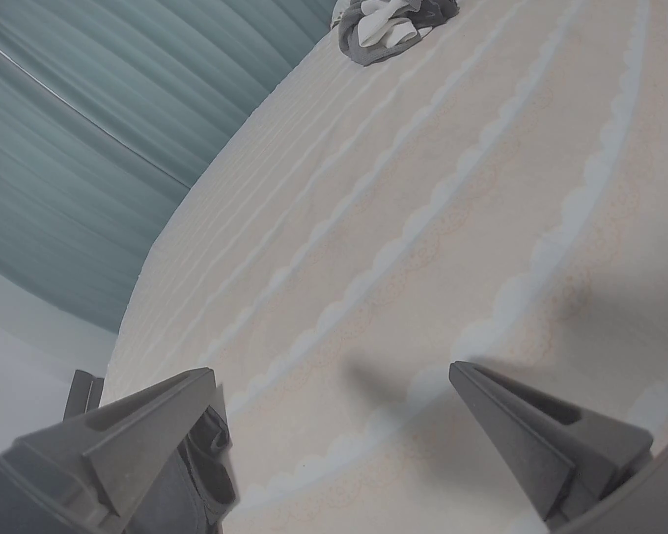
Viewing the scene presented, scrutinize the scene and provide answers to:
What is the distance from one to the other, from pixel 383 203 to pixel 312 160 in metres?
0.157

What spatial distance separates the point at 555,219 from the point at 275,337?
0.200 meters

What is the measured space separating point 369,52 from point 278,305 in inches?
15.43

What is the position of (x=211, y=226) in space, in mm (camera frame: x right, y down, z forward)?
(-246, -80, 477)

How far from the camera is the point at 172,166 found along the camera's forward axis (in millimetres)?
1324

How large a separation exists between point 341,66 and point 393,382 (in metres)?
0.572

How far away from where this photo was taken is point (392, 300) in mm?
148

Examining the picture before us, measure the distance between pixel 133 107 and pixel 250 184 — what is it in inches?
53.88

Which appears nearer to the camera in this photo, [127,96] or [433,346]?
[433,346]

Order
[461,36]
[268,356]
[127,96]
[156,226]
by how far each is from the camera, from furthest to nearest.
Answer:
[156,226] > [127,96] > [461,36] > [268,356]

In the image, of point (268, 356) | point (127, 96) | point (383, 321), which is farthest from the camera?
point (127, 96)

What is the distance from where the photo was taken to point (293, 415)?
0.501 ft

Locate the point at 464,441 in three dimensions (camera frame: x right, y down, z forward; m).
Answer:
(0.055, 0.075, 0.090)

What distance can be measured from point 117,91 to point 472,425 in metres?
1.839

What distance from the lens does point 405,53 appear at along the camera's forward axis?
28.4cm

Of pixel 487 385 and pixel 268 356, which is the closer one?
pixel 487 385

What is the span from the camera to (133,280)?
1.666 m

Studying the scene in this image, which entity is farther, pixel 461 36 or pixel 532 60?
pixel 461 36

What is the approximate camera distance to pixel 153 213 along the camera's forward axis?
144.4 cm

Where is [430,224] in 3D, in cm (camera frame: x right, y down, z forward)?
(6.0, -2.6, 15.2)

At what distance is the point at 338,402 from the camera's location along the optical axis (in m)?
0.139

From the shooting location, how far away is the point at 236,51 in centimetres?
106.3

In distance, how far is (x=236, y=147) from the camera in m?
0.799
